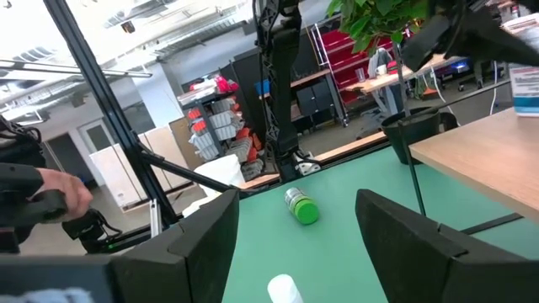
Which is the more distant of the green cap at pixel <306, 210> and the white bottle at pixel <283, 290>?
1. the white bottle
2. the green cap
2. the green cap
